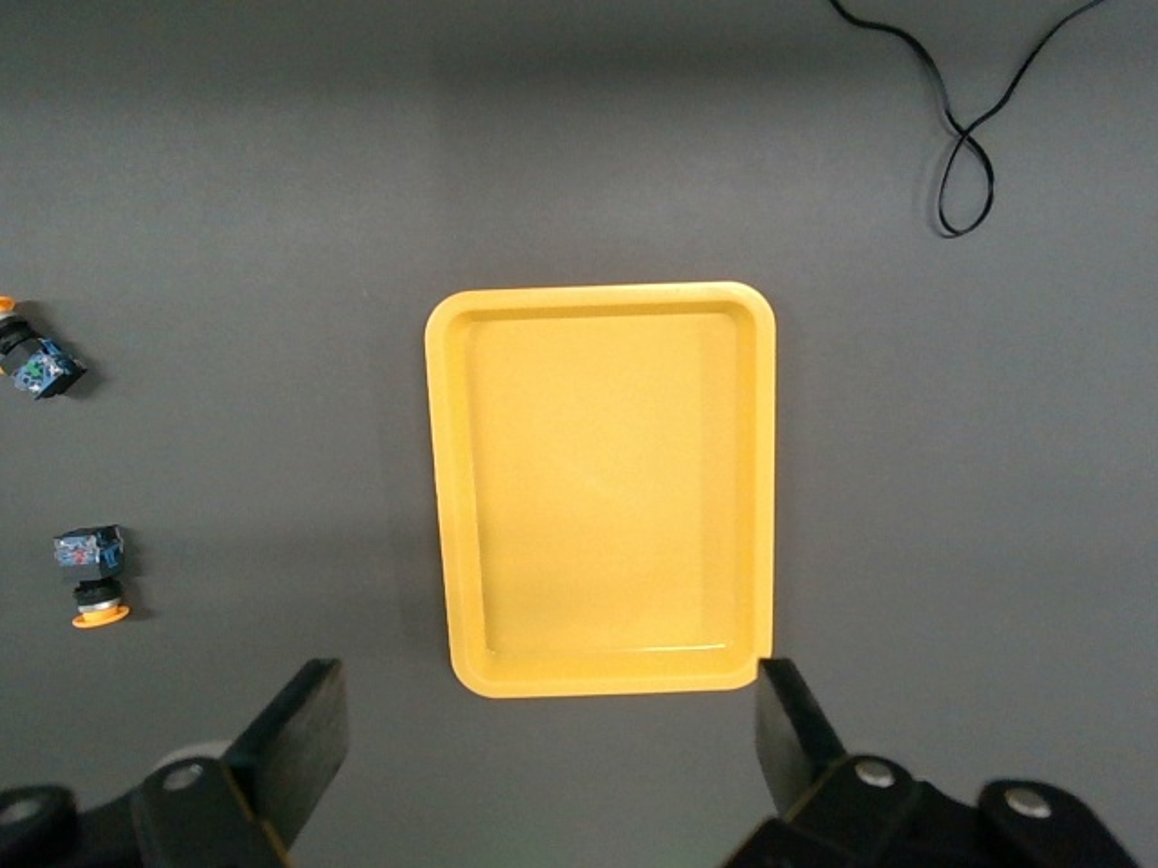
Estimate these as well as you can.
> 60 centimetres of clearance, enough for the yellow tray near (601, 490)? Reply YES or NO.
YES
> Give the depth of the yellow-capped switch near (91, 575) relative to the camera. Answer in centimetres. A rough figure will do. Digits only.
57
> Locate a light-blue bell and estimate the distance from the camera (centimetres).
Not in the image
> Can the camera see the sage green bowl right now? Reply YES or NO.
NO
